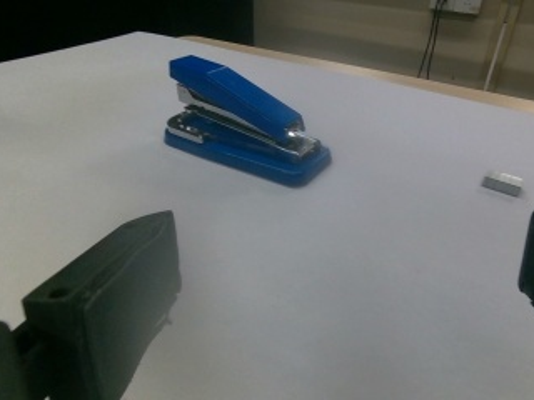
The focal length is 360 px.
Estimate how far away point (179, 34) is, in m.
1.040
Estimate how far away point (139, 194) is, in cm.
23.6
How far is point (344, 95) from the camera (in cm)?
37.7
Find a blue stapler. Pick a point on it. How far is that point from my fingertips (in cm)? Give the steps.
Where the fingertips would meet: at (345, 220), depth ≈ 11.2 cm
Blue stapler: at (237, 129), depth ≈ 26.3 cm
Forward = object depth - fingertip depth = 26.3 - 11.2 = 15.1 cm
Right of the fingertips ≈ -6.6 cm
Down from the fingertips ≈ -5.8 cm
Total distance = √(forward² + right² + down²) = √(15.1² + (-6.6)² + (-5.8)²) = 17.5 cm
